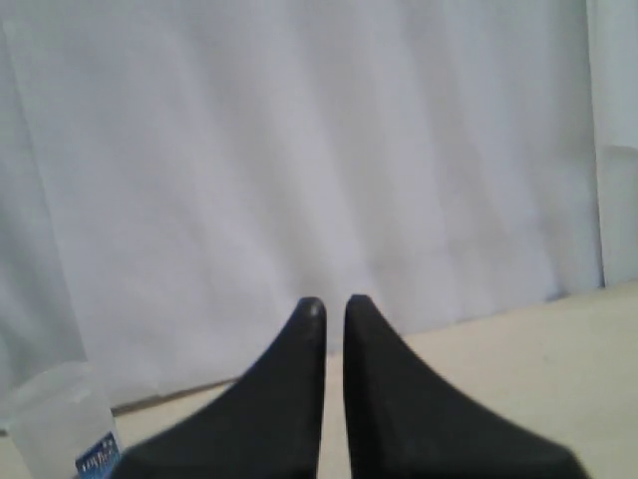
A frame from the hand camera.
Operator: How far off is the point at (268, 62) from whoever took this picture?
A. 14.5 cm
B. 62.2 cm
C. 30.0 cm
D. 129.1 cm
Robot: B
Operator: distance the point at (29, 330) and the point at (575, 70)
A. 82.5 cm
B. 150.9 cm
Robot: A
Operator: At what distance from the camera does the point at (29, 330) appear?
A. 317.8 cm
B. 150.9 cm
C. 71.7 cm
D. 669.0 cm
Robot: C
